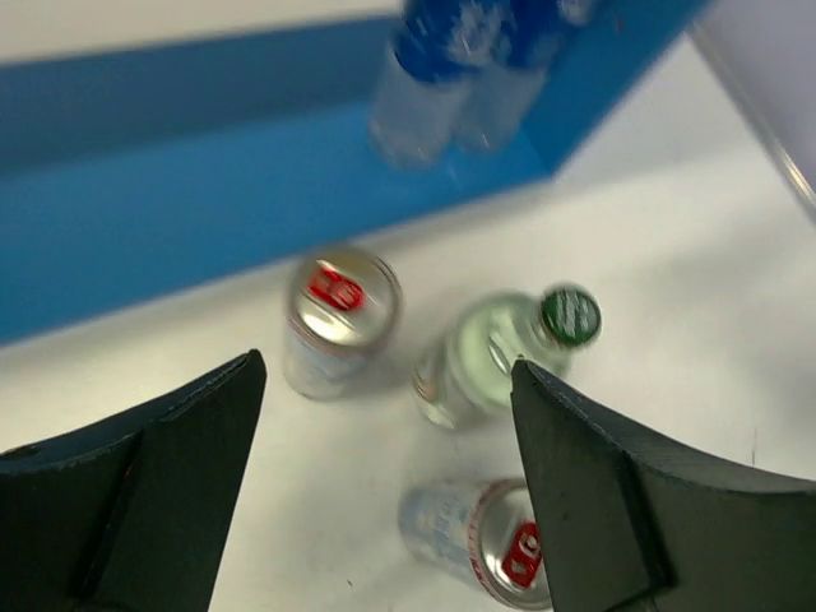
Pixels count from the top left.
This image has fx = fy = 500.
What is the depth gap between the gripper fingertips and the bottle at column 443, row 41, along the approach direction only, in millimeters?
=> ~212 millimeters.
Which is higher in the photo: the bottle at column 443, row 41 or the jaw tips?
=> The bottle at column 443, row 41.
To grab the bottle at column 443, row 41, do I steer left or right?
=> Right.
